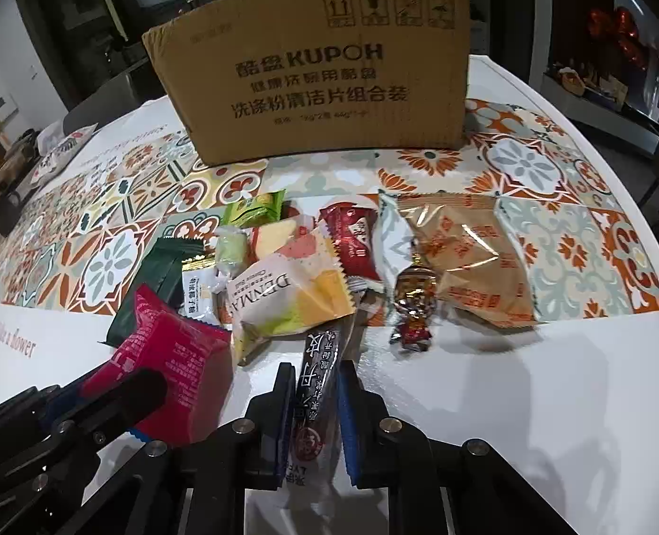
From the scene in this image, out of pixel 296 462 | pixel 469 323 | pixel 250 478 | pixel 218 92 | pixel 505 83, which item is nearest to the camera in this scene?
pixel 250 478

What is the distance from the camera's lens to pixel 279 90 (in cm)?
18.4

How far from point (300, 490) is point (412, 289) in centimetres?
10.5

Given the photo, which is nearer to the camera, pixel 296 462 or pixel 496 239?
pixel 296 462

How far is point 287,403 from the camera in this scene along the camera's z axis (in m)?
0.09

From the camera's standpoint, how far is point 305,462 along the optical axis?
0.09 meters

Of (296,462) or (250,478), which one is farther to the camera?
(296,462)

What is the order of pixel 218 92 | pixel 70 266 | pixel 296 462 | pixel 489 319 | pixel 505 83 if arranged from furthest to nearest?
pixel 505 83
pixel 70 266
pixel 218 92
pixel 489 319
pixel 296 462

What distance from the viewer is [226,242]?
16.7cm

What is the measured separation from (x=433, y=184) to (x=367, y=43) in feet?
0.36

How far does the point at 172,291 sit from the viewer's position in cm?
16.1

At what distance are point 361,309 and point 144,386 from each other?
0.353 ft

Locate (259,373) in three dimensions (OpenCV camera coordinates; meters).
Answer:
(-0.034, 0.052, 0.135)

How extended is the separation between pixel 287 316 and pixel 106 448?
147 millimetres

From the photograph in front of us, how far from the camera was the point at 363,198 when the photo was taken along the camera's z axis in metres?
0.19

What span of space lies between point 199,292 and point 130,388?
0.255ft

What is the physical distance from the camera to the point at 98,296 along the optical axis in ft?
0.60

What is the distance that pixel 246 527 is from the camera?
0.294 feet

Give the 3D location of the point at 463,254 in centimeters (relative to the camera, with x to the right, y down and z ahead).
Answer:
(5.8, -0.6, 11.7)

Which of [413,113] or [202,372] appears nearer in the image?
[202,372]

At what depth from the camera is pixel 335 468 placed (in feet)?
0.34

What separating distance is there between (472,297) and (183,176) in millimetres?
272

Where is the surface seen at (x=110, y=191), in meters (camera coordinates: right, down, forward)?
(-0.275, -0.104, 0.286)
